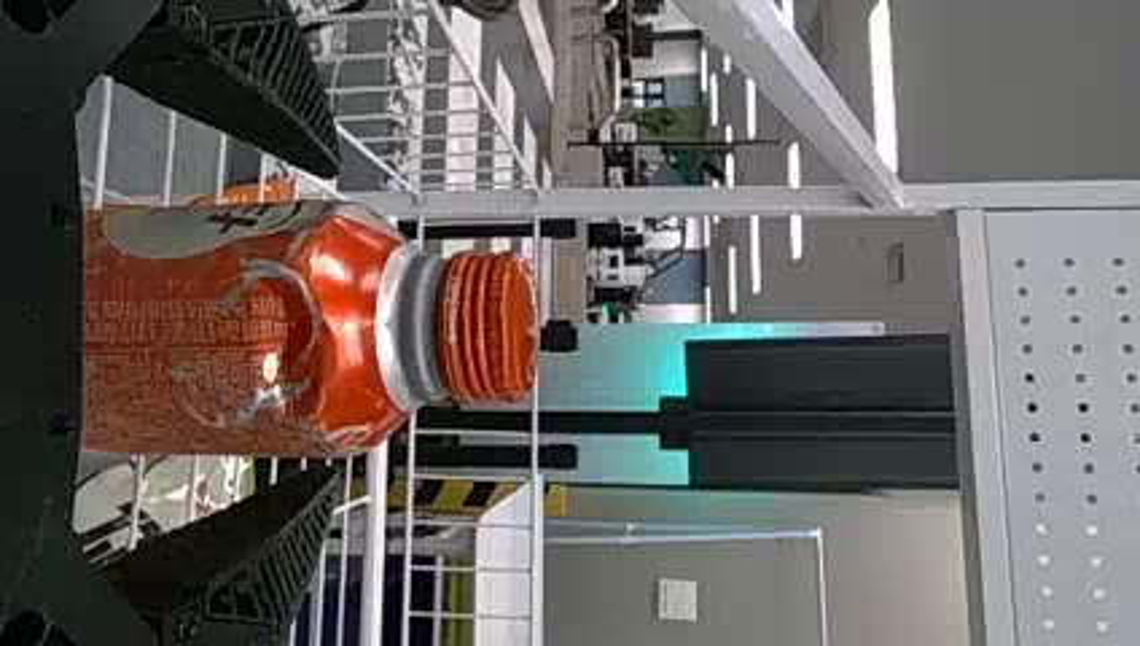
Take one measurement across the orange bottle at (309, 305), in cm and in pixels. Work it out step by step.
True size ≈ 6.2 cm
Edge pixels: (307, 456), (312, 201)
Apparent size = √((312 − 307)² + (456 − 201)²) = 255 px
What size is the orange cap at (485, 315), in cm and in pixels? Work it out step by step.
True size ≈ 3.5 cm
Edge pixels: (485, 251), (485, 399)
Apparent size = 399 − 251 = 148 px
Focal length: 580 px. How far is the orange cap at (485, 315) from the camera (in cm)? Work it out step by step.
Distance = focal length × true size / apparent size = 580 × 3.5 / 148 = 13.7 cm
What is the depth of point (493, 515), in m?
1.032
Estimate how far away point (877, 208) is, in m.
0.338
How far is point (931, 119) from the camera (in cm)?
316.9
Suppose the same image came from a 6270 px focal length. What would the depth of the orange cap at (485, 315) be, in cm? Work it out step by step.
Distance = focal length × true size / apparent size = 6270 × 3.5 / 148 = 148.3 cm
